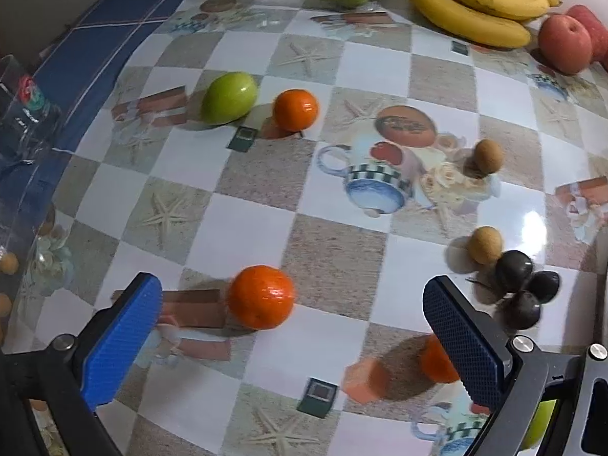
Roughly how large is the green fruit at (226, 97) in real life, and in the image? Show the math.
Real size ≈ 5.1 cm
Opposite edges: (200, 111), (256, 83)
Apparent size = √((256 − 200)² + (111 − 83)²) = 63 px
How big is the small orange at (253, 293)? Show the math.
Real size ≈ 3.8 cm
Opposite edges: (231, 282), (290, 312)
Apparent size = √((290 − 231)² + (312 − 282)²) = 66 px
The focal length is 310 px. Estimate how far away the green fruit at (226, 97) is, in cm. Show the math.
Depth = focal length × real size / apparent size = 310 × 5.1 / 63 = 25.1 cm
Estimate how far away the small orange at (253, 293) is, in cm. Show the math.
Depth = focal length × real size / apparent size = 310 × 3.8 / 66 = 17.8 cm
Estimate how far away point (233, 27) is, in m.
0.326
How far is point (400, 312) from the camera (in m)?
0.182
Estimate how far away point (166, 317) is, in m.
0.197
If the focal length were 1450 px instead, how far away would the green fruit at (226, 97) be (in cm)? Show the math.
Depth = focal length × real size / apparent size = 1450 × 5.1 / 63 = 117.4 cm
